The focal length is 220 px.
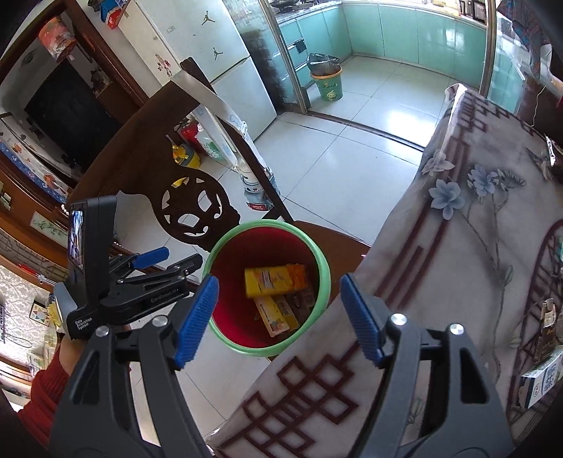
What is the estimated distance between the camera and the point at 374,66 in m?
1.73

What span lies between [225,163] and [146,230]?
0.88 metres

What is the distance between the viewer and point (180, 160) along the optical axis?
1.58m

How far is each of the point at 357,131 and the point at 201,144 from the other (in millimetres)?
1171

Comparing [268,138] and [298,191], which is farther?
[268,138]

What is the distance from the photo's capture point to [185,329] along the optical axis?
7.5 centimetres

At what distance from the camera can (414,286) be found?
207mm

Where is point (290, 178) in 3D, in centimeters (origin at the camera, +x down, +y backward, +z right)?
(-26.3, -132.9, 6.1)

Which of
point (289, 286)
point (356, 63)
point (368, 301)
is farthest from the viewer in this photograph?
point (356, 63)

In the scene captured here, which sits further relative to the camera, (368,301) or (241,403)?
(241,403)

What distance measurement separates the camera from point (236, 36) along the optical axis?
102.2cm

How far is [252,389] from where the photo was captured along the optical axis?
0.715 feet

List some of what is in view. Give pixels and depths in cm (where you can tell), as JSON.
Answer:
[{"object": "bench", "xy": [457, 247], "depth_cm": 20.4}, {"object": "green lined bin", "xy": [329, 83], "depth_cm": 143.5}, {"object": "red sleeve", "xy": [42, 398]}, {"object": "small white carton", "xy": [542, 384]}]

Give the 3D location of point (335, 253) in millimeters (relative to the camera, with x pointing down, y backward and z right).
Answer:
(90, -585, 154)

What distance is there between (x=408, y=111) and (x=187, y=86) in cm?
161.0

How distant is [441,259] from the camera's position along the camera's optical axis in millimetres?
207

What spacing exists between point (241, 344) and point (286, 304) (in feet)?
0.50

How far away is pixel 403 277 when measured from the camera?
0.22m
